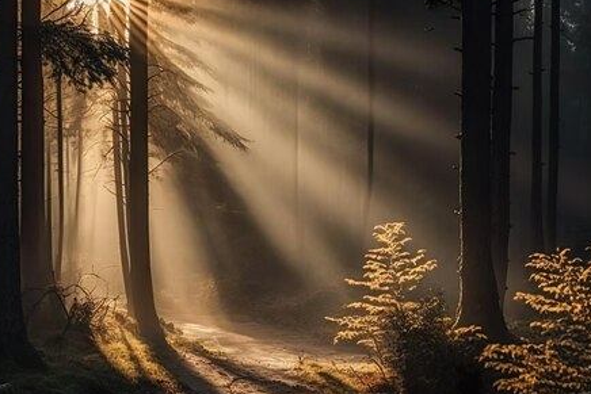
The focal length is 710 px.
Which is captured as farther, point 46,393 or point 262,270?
point 262,270

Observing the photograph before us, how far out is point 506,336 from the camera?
1175cm

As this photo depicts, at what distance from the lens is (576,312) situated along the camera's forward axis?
27.2 ft

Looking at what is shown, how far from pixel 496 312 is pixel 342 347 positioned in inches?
346

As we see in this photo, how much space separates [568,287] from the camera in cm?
829

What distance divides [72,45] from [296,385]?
6.84 metres

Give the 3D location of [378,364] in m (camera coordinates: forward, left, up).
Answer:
(11.62, -1.34, -2.71)

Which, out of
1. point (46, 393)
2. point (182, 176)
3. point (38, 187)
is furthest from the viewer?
point (182, 176)

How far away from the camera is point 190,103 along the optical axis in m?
19.6

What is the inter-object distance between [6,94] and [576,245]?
25.8 meters

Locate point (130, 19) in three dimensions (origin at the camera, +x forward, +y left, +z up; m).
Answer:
(15.51, 3.62, 3.91)

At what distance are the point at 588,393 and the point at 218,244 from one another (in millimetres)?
26847

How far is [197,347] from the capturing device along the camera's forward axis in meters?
16.1

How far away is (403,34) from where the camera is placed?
34781 millimetres

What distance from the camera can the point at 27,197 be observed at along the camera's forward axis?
47.8ft

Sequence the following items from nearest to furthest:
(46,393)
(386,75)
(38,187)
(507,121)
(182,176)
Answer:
(46,393), (38,187), (507,121), (182,176), (386,75)

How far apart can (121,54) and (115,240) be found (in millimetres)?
37464

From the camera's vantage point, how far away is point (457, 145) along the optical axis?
36663 mm

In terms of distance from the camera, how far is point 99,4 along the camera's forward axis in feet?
59.4

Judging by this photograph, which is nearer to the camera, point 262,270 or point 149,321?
point 149,321

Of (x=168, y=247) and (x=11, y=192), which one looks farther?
(x=168, y=247)

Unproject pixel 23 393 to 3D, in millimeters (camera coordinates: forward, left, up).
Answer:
(9919, 3801, -2748)

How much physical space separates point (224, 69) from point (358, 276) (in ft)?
56.1
